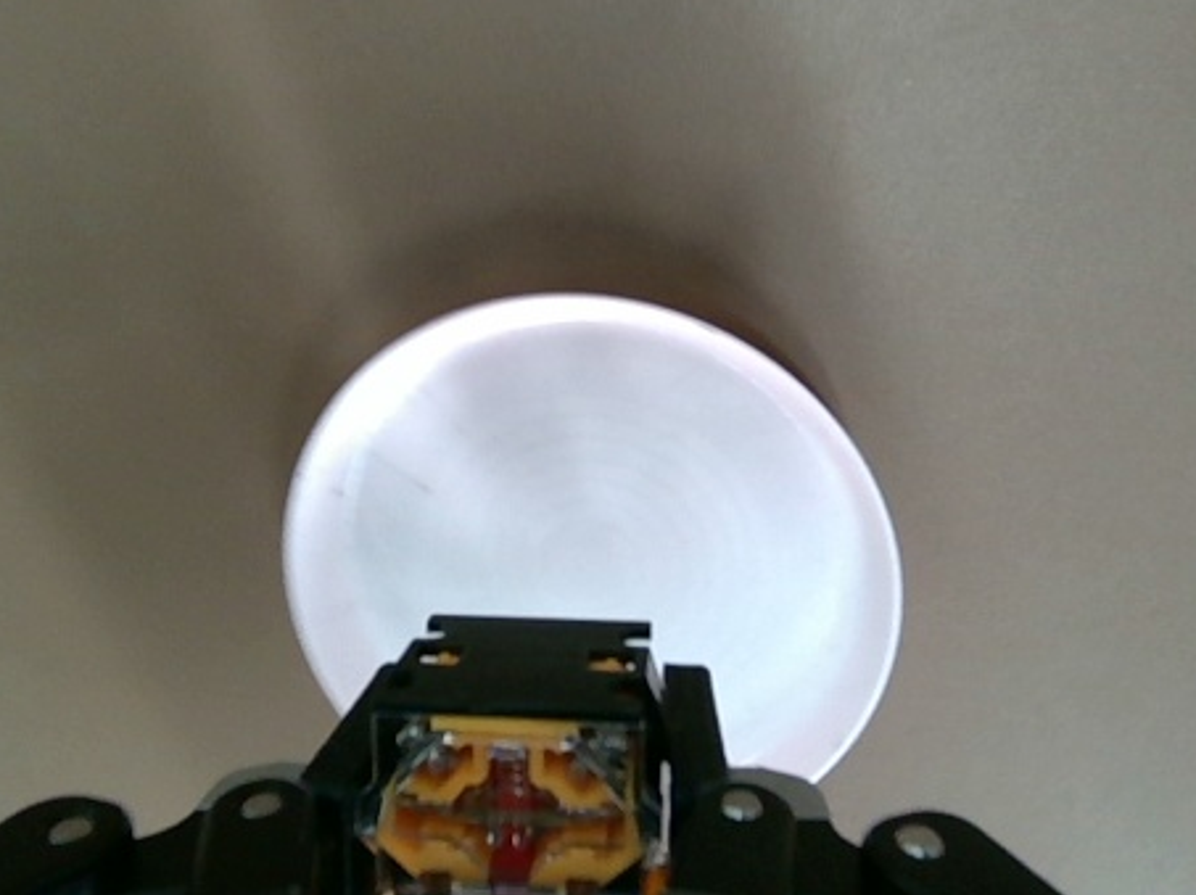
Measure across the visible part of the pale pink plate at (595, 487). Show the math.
True span: about 18.2 cm
Opposite edges: (293, 478), (899, 566)
Span in the image = sqrt((899 - 293)^2 + (566 - 478)^2) = 612 px
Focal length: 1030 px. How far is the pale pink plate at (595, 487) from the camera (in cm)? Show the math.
Distance from the camera = focal length * true span / span in the image = 1030 * 18.2 / 612 = 30.6 cm
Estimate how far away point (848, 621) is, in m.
0.30
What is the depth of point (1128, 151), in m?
0.27
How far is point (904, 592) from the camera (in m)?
0.31
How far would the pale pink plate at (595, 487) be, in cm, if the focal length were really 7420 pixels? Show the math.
Distance from the camera = focal length * true span / span in the image = 7420 * 18.2 / 612 = 220.7 cm
